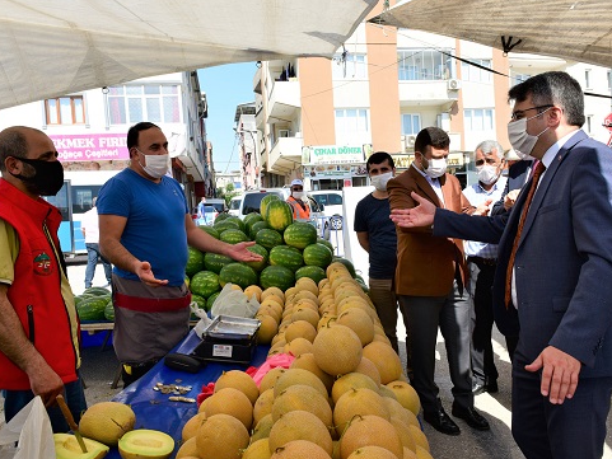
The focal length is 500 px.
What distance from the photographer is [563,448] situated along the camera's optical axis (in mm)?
2136

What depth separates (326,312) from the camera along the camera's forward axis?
3250 mm

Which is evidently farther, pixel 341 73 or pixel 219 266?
pixel 341 73

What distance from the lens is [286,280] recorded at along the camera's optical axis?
16.9ft

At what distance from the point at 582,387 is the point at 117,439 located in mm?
1961

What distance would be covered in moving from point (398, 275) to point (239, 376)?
1990 millimetres

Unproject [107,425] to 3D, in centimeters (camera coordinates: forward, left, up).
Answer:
(203, 81, -80)

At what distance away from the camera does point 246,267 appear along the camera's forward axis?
5.31 metres

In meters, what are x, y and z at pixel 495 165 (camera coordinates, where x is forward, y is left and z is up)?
(5.19, -1.97, 0.66)

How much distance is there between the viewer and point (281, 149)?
3289 cm

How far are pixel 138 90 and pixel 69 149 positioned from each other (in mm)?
5064

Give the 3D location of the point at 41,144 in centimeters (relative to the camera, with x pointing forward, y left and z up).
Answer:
(263, 139, 45)

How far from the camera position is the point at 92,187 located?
19175mm

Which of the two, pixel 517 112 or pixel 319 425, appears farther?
pixel 517 112

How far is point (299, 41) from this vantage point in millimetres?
3773

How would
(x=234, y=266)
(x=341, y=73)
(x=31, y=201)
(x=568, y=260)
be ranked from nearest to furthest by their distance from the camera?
(x=568, y=260) < (x=31, y=201) < (x=234, y=266) < (x=341, y=73)

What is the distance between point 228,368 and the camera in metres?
3.03

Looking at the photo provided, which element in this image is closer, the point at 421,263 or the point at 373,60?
the point at 421,263

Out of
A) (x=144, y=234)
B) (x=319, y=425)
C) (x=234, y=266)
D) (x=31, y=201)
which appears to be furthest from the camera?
(x=234, y=266)

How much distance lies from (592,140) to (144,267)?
246cm

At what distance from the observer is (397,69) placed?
32.8 metres

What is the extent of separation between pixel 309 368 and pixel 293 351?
15.8 inches

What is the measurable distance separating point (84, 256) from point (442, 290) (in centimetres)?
1847
